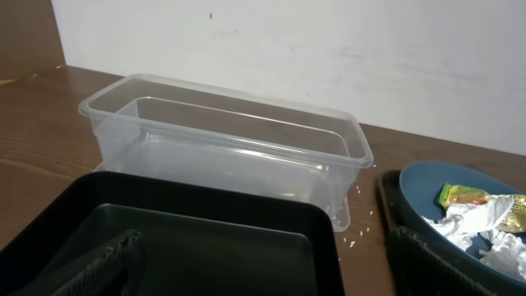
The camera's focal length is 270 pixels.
L/R of the black tray at column 236, row 243 w.r.t. gripper ... Left
remaining stroke from fingertips to the dark-blue bowl-plate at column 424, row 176 ... 271 mm
gripper-frame up/down to the black tray at column 236, row 243 ... 144 mm down
